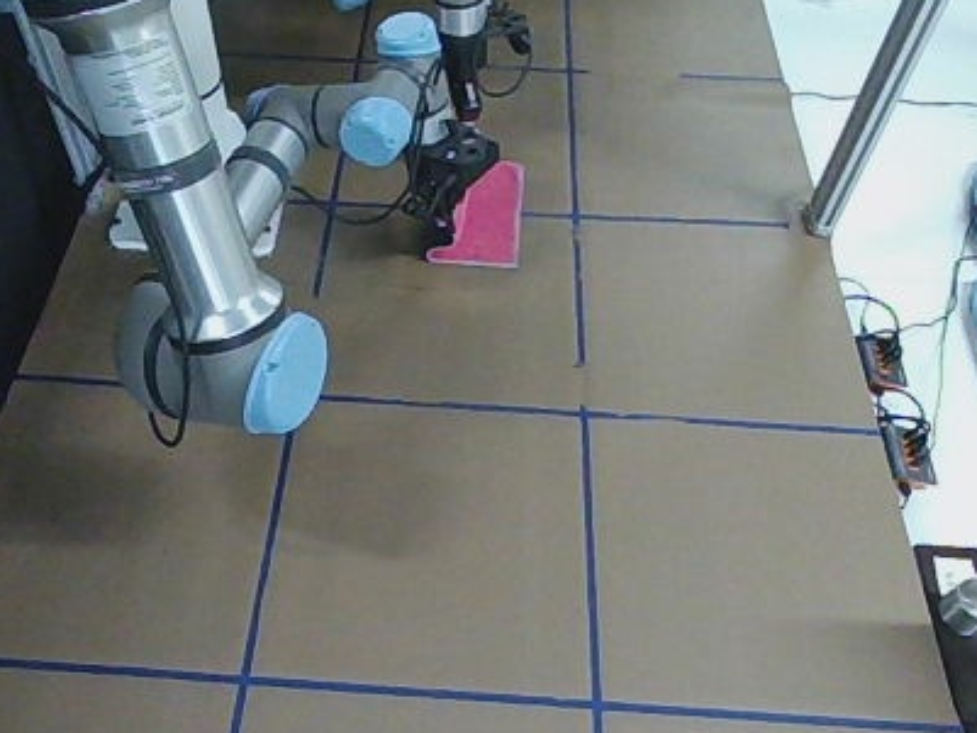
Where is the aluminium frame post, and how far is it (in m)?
(917, 32), 1.145 m
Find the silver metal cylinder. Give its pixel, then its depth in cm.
(975, 605), 108.6 cm
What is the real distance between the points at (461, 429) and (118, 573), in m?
0.476
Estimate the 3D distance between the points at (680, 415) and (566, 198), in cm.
45.8
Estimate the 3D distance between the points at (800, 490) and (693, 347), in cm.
26.1
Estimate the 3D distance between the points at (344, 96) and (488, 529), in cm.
55.3
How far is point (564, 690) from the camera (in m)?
1.016
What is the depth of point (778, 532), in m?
1.128
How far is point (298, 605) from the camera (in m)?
1.075
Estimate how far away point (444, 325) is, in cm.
133.1
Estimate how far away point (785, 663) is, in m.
1.033
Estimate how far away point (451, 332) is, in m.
1.319
